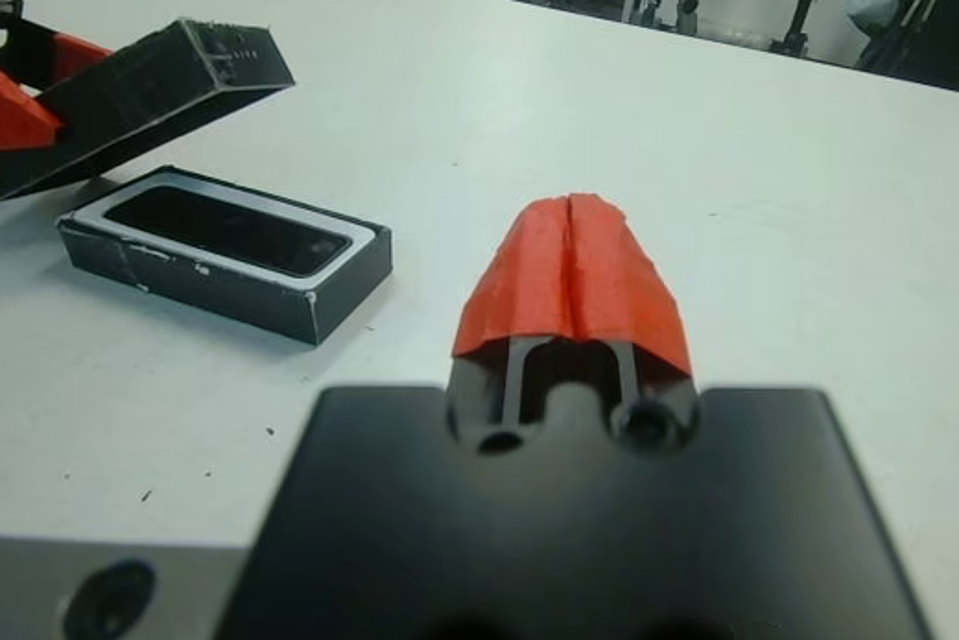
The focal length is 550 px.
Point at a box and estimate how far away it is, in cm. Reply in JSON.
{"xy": [273, 262], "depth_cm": 18.8}
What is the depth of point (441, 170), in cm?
30.0
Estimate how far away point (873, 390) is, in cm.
20.7
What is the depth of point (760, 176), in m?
0.347
